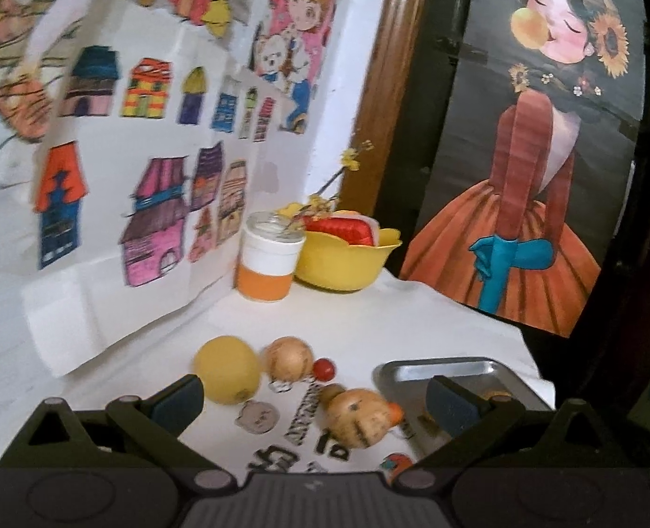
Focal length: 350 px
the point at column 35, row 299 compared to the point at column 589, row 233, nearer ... The point at column 35, row 299
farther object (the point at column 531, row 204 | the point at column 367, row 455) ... The point at column 531, row 204
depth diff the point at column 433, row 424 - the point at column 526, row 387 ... -6.4 centimetres
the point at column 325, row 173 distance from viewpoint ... 69.2 centimetres
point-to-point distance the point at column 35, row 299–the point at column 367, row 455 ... 27.9 centimetres
